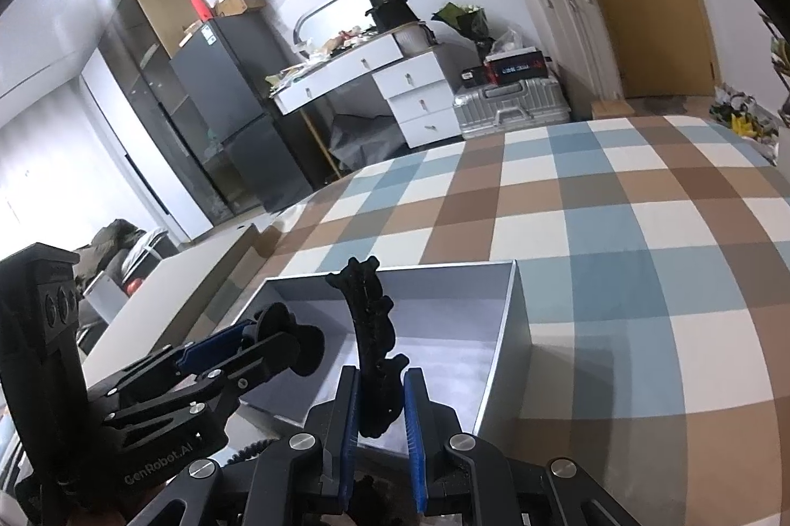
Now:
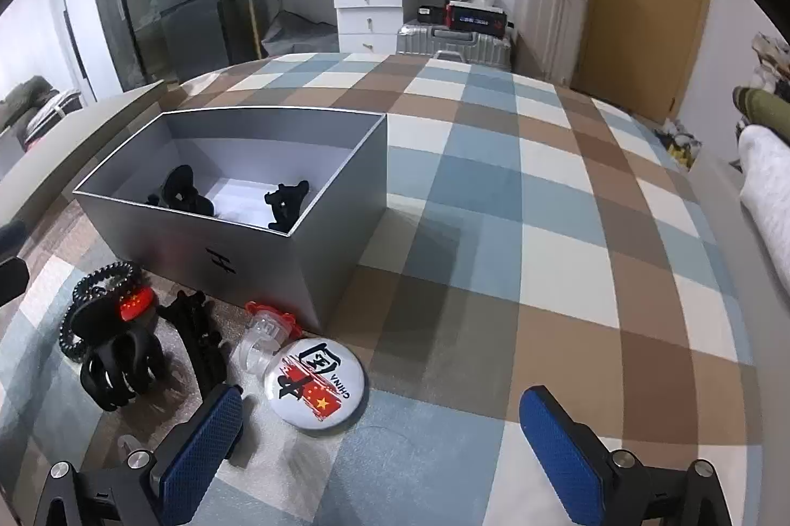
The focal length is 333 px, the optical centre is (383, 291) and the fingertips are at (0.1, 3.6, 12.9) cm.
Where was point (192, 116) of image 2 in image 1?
[304, 282]
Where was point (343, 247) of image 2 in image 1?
[508, 407]
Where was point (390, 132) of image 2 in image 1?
[509, 242]
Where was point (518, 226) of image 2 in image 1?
[665, 322]
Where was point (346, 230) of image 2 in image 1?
[509, 388]
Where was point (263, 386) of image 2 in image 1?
out of view
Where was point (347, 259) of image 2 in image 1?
[511, 416]
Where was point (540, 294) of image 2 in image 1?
[703, 397]
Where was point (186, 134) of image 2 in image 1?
[301, 297]
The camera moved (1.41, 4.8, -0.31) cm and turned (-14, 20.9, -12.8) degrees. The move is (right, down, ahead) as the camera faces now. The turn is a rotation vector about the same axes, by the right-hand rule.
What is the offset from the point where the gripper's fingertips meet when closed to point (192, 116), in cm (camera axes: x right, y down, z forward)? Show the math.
In image 1: (304, 282)
Lens distortion: too large to triangulate
Estimated depth ≈ 18.5 cm
Right of the camera ≈ -13.7 cm
Down from the camera ≈ -12.5 cm
From the fingertips = (right, down, depth) − fingertips = (-13.7, -12.5, 18.5) − (0.1, 3.6, 12.9) = (-13.8, -16.1, 5.6) cm
Between the fingers? no
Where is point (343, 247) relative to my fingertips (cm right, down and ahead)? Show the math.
In image 1: (508, 407)
Lens distortion: too large to triangulate
Estimated depth ≈ 15.2 cm
Right of the camera = (x − centre x) × depth ÷ focal length = (343 − 383) × 15.2 ÷ 333 = -1.8 cm
Down from the camera = (y − centre y) × depth ÷ focal length = (247 − 291) × 15.2 ÷ 333 = -2.0 cm
From the fingertips = (right, down, depth) − fingertips = (-1.8, -2.0, 15.2) − (0.1, 3.6, 12.9) = (-1.9, -5.6, 2.3) cm
Between the fingers? no
